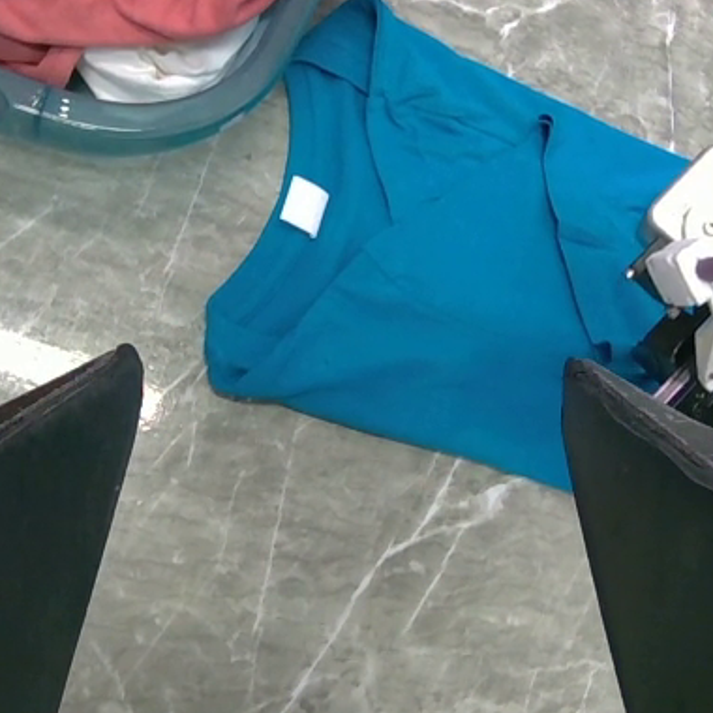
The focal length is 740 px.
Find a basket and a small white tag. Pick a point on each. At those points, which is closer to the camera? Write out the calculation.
Basket: at (8, 102), depth ≈ 26.9 cm
Small white tag: at (303, 205), depth ≈ 38.0 cm
Compare the depths: 26.9 < 38.0
Closer to the camera: basket
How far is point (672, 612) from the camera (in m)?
0.093
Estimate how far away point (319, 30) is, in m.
0.414
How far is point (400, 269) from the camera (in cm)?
39.8
